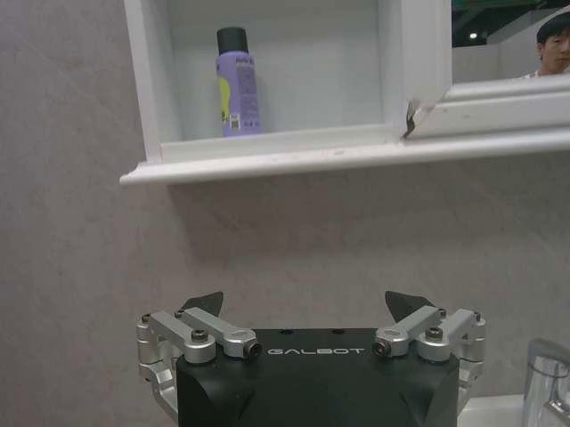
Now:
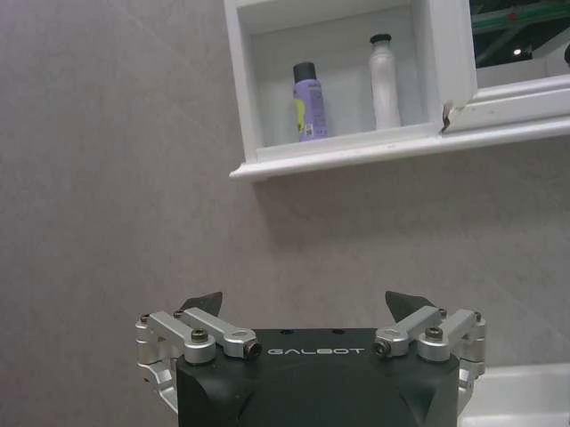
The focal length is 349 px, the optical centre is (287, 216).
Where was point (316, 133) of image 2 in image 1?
[244, 126]
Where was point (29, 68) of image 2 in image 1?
out of view
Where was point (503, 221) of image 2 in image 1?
[463, 241]
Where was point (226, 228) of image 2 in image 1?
[133, 236]
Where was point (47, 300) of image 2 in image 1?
out of view
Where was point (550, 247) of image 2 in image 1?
[511, 272]
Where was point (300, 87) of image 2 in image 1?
[225, 61]
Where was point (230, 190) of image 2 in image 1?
[137, 189]
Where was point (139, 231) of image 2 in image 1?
[16, 237]
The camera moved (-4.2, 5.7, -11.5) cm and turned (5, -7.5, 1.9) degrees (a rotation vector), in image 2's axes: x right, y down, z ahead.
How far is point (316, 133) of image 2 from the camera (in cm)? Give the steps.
Match in image 1: (244, 126)
Lens distortion: small
With the camera's turn undone = (244, 126) rotated by (-5, 7.5, -1.9) degrees = (288, 159)
Shift in x = 288 - 316 = -28 px
Pixels from centre = 288 - 287 = 1 px
Depth = (focal length * move right - pixels from centre * move ahead) / shift = (349 * (-4.2) - 1 * (-11.5)) / (-28) = (-1465.8 - (-11.5)) / (-28) = -1454.3 / (-28) = 51.9 cm
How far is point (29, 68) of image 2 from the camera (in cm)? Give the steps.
Match in image 1: out of view, so can't triangulate
Estimated depth ~ 64.6 cm
